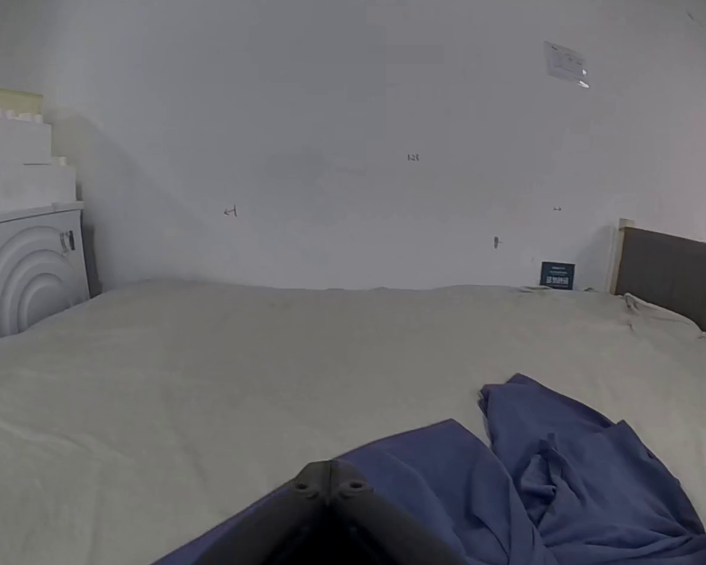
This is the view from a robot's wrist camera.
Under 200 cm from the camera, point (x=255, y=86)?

yes

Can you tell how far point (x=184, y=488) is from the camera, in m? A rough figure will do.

0.28 m

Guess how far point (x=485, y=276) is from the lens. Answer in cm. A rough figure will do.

125 cm

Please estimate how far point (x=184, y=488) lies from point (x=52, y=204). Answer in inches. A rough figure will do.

44 in

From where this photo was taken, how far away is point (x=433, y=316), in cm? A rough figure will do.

87 cm

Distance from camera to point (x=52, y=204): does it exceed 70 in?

no

